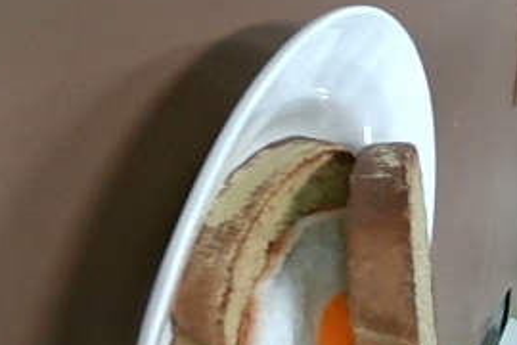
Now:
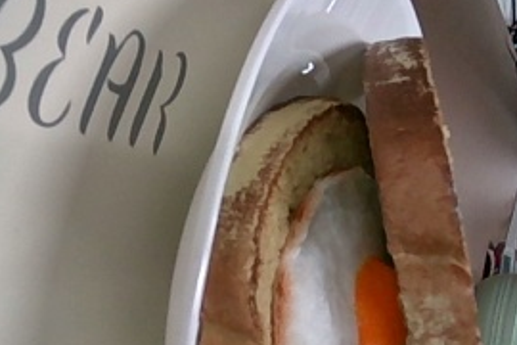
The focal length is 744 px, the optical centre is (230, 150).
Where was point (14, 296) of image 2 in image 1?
out of view
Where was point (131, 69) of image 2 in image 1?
out of view
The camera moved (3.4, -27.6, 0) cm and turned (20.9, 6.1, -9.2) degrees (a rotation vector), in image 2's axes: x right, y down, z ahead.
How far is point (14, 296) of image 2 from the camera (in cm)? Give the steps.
Match in image 1: out of view, so can't triangulate
Depth by eye: about 16.1 cm
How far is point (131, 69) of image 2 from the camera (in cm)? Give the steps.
Match in image 1: out of view, so can't triangulate
Depth by eye: about 18.9 cm
